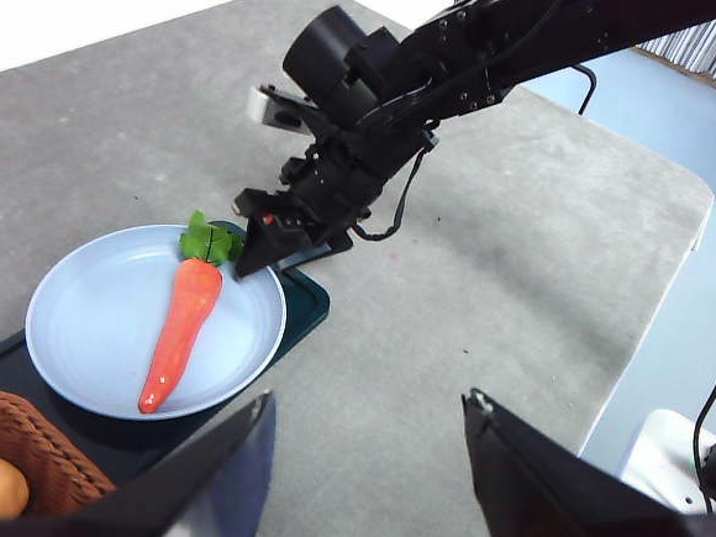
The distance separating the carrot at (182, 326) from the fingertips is 377 mm.
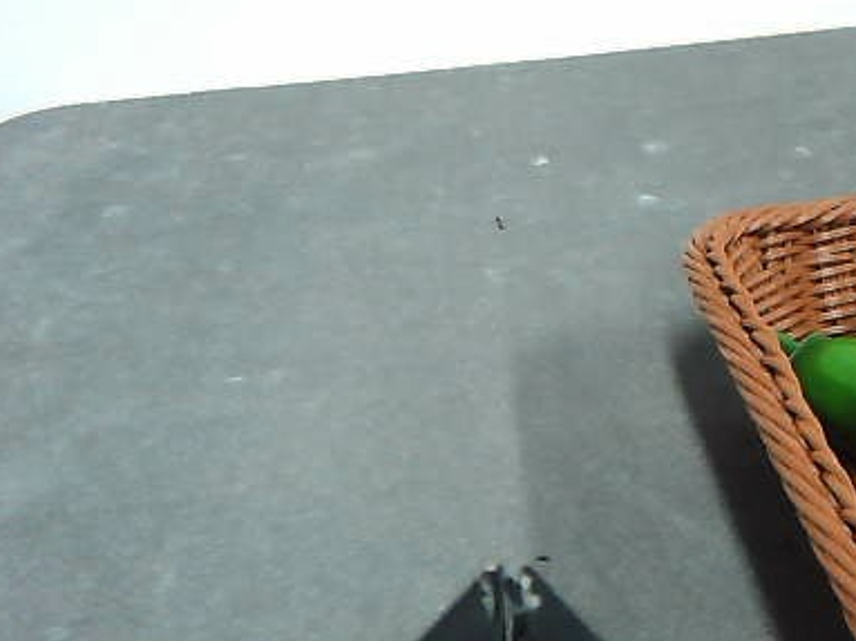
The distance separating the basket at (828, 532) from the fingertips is 115 mm.
